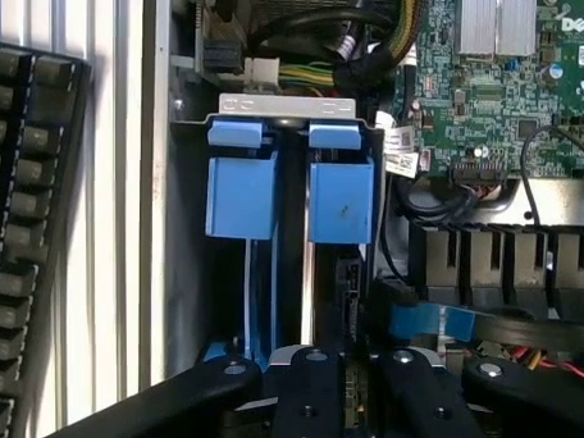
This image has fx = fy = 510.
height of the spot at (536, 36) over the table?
0.6 inches
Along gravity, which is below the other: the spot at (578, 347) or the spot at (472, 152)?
The spot at (472, 152)
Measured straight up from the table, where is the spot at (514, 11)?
0.9 inches
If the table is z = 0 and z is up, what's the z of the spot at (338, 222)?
6.3 inches
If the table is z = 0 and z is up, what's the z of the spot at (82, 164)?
0.0 inches
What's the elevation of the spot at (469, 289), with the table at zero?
3.7 inches
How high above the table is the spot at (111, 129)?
0.0 inches
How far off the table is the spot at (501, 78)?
0.6 inches
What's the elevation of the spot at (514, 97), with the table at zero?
0.6 inches
